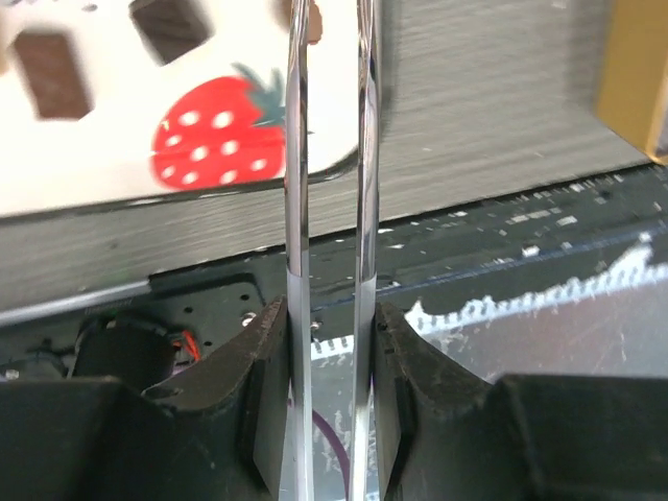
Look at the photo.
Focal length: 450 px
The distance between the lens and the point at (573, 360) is 46.2 cm.
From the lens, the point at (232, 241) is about 29.4 cm away.
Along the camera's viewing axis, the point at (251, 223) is 28.7 cm out.
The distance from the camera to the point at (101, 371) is 27.5 cm.
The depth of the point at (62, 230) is 26.7 cm.
